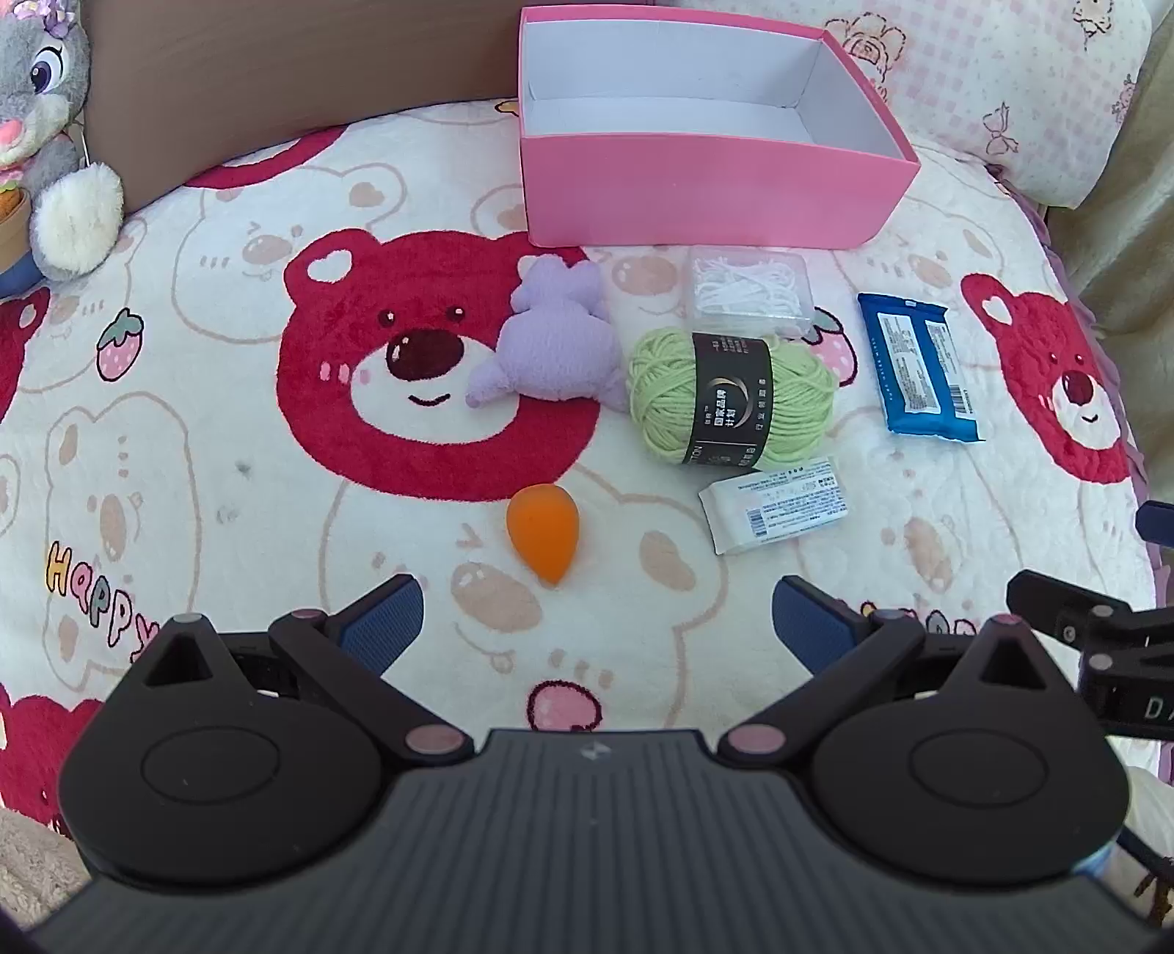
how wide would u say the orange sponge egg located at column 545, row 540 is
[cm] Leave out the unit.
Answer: 3.9
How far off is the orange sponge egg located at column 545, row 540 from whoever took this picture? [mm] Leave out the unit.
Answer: 286
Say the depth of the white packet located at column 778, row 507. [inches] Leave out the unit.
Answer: 11.9
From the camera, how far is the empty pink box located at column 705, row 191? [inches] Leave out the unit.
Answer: 13.2
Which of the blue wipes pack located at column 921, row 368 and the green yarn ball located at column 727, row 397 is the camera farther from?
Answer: blue wipes pack
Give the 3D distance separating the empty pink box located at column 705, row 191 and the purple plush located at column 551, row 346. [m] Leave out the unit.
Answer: 0.153
